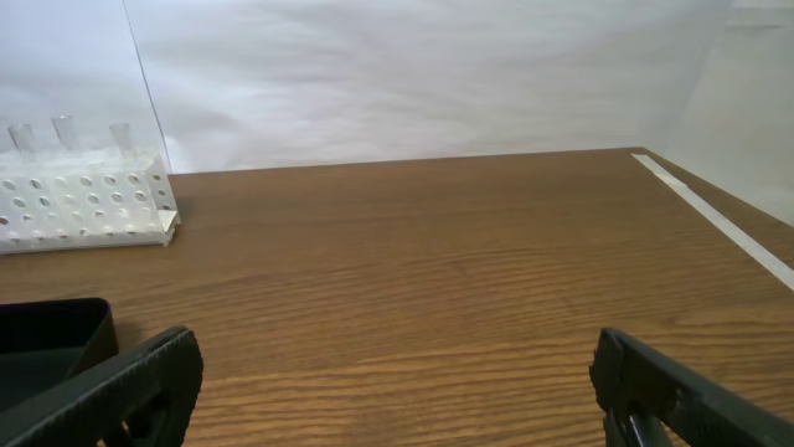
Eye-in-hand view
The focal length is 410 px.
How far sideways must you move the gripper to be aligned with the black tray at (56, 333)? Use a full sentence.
The lateral shift required before the jaws line up with the black tray is 0.266 meters left.
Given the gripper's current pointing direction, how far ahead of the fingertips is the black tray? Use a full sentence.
Depth-wise, along the approach, the black tray lies in front of the fingers by 0.124 meters.
